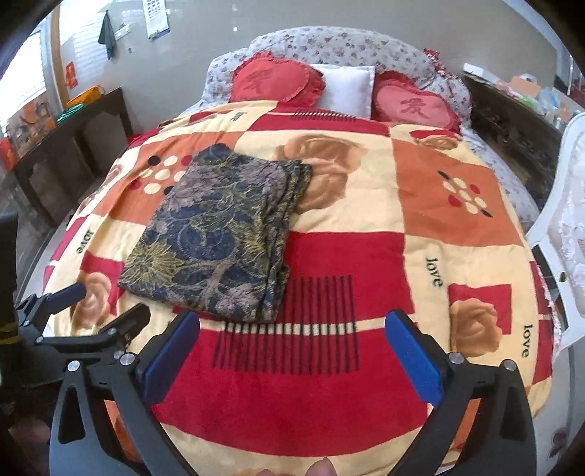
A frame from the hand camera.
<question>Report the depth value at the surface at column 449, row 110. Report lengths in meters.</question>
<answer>Its depth is about 0.658 m.</answer>
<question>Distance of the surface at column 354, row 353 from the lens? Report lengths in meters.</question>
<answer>I'd estimate 0.202 m.</answer>
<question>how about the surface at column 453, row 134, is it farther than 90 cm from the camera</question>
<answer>no</answer>
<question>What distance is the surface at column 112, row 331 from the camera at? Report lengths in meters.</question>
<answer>0.100 m or so.</answer>
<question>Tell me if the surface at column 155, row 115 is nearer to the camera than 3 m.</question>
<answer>yes</answer>
